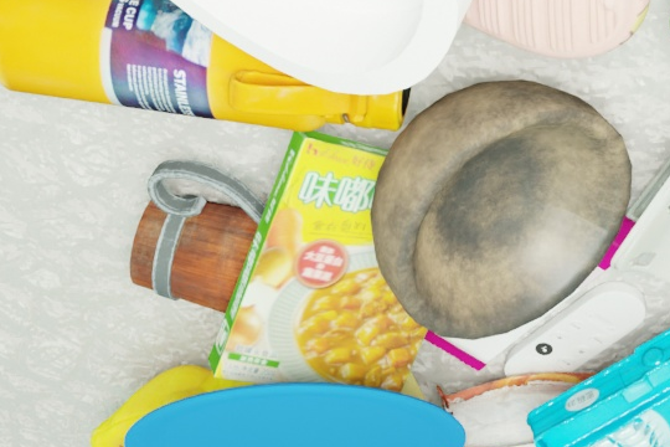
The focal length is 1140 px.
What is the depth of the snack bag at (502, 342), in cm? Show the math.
Opposite edges: (428, 342), (634, 222)
Actual span across the line of sight ≈ 16.9 cm
Span in the image = √((634 - 428)² + (342 - 222)²) = 238 px
Depth = focal length · actual span / span in the image = 1140 · 16.9 / 238 = 80.9 cm
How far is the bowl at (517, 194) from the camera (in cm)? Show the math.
Opposite edges: (371, 209), (626, 209)
Actual span across the line of sight ≈ 15.2 cm
Span in the image = 626 - 371 = 255 px
Depth = focal length · actual span / span in the image = 1140 · 15.2 / 255 = 68.0 cm
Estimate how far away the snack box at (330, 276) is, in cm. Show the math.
Opposite edges: (317, 133), (317, 380)
Actual span across the line of sight ≈ 15.8 cm
Span in the image = 380 - 133 = 247 px
Depth = focal length · actual span / span in the image = 1140 · 15.8 / 247 = 72.9 cm
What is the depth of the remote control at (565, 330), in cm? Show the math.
Opposite edges: (505, 375), (630, 285)
Actual span across the line of sight ≈ 11.4 cm
Span in the image = √((630 - 505)² + (375 - 285)²) = 154 px
Depth = focal length · actual span / span in the image = 1140 · 11.4 / 154 = 84.4 cm
